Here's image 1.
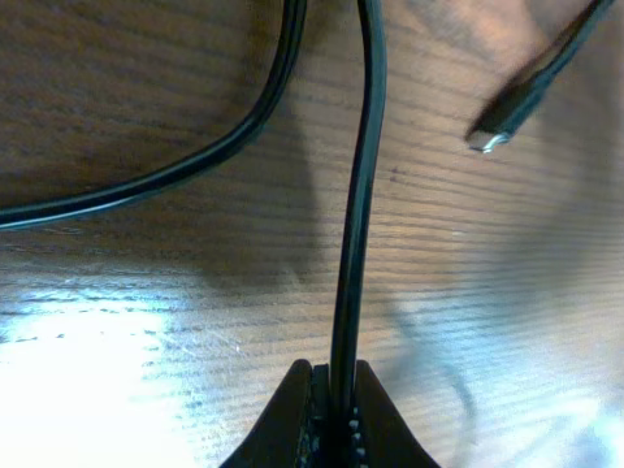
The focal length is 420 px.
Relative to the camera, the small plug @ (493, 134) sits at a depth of 12.7 centimeters.
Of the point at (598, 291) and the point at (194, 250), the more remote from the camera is the point at (598, 291).
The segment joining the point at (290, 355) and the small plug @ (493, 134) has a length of 9.1 centimeters.
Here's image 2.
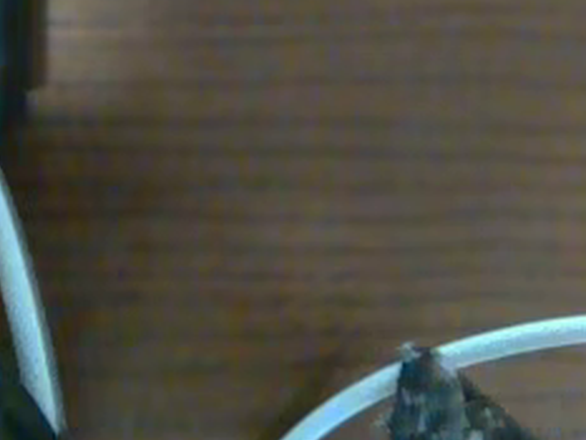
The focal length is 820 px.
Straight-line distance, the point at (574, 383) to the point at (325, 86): 5.3 centimeters.
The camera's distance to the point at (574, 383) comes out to 11.8 centimeters.
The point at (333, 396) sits 10.9 centimeters from the camera.
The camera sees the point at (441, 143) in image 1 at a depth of 12.2 centimeters.
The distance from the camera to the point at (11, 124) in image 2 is 9.4 centimeters.
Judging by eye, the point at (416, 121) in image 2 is 10.9 centimeters from the camera.
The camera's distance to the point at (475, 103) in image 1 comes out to 12.2 centimeters.
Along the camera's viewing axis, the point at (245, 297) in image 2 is 10.5 centimeters out.
